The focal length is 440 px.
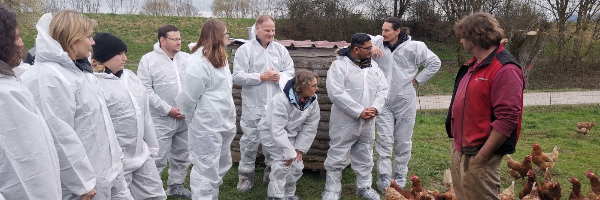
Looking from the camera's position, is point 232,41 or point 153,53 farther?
point 232,41

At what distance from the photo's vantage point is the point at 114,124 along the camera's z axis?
3205mm

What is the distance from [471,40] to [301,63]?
2.92 meters

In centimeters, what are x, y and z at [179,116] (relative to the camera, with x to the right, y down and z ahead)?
(-131, 18, 474)

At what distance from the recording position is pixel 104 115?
2713 millimetres

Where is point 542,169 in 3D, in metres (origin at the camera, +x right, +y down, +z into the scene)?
(3.14, 0.90, 5.66)

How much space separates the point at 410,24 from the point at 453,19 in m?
5.40

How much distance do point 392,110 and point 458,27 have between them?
7.62 ft

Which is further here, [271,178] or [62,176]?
[271,178]

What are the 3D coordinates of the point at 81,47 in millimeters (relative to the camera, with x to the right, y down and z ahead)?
(-1336, -322, 2668)

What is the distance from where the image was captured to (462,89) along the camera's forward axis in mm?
3014

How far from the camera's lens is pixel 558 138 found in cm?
804

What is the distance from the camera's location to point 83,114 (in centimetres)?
255

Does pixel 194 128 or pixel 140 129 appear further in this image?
pixel 194 128

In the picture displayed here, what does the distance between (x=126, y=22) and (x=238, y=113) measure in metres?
22.0

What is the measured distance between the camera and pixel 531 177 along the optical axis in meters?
4.45

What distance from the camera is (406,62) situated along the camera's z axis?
5.18 metres

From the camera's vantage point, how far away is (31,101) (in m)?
2.00

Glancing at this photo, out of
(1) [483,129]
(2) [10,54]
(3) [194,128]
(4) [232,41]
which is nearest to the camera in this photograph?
(2) [10,54]

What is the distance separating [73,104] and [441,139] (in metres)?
6.80

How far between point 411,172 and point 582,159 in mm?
2770

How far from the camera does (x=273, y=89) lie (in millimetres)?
4898

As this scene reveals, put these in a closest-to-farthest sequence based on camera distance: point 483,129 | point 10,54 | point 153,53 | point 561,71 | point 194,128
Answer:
point 10,54, point 483,129, point 194,128, point 153,53, point 561,71
